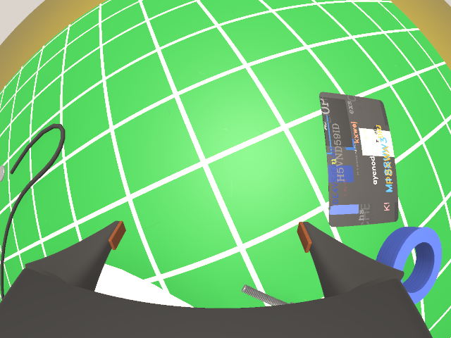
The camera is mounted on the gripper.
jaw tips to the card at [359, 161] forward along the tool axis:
0.032 meters
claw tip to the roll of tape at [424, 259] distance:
0.144 meters
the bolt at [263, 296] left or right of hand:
right
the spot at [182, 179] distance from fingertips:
0.040 meters
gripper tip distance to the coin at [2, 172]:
0.252 meters
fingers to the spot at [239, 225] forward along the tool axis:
0.018 meters
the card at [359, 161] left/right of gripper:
right
